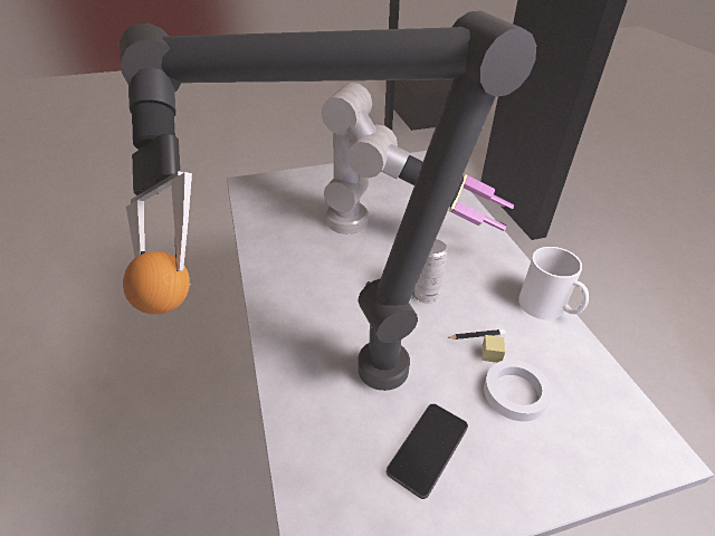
How much farther into the scene does the mug seen at (552, 289) lie than the phone seen at (427, 450)? Round it.
around 16 cm
Which object has the greater depth, point (409, 323) or the cube seen at (493, 348)?
the cube seen at (493, 348)
Calculate the distance from the phone seen at (427, 450) to the mug seen at (552, 289). Round it.
around 39 cm
What's the z-distance of the can seen at (432, 275) from the camera? Round it.
around 90 cm
Check whether point (458, 227) lies at a greater depth than point (31, 280). Answer yes or no.
no
I'd like to know how much farther point (682, 341) is than point (508, 285) from where the camera is. Round it.
around 97 cm
Please report the distance between the lens and point (363, 159). Round it.
around 94 cm
Measure the straight-line distance from the can seen at (432, 275) to the cube seen at (493, 348). Round it.
around 18 cm
